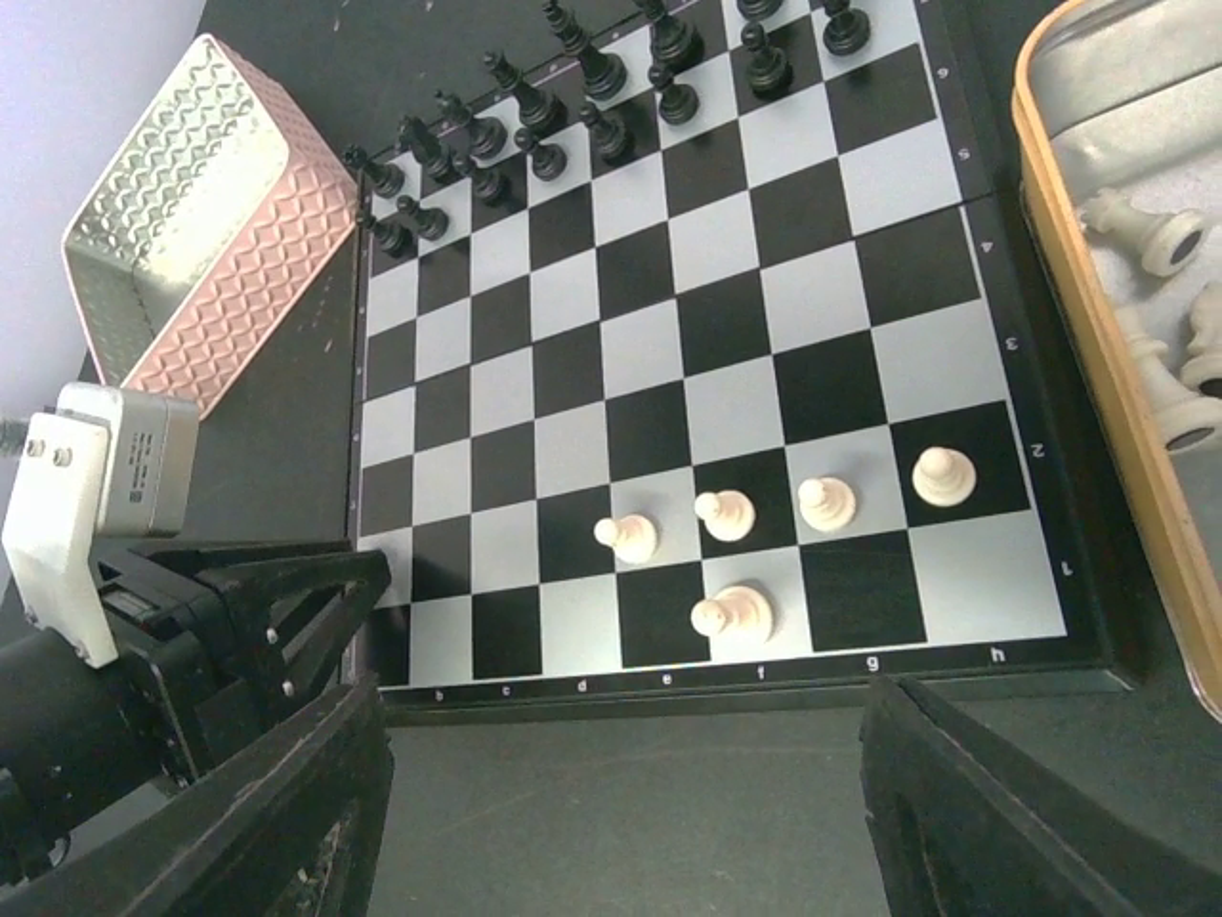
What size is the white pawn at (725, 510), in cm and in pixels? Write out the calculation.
Real size ≈ 1.5 cm
Endpoints: (725, 491), (725, 541)
Size in pixels = 541 − 491 = 50 px
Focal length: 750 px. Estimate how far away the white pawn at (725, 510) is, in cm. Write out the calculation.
Depth = focal length × real size ÷ size in pixels = 750 × 1.5 ÷ 50 = 22.5 cm
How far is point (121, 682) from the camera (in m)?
0.213
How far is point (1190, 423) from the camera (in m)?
0.177
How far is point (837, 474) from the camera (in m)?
0.222
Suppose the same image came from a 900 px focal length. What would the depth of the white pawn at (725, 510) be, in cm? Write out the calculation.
Depth = focal length × real size ÷ size in pixels = 900 × 1.5 ÷ 50 = 27.0 cm
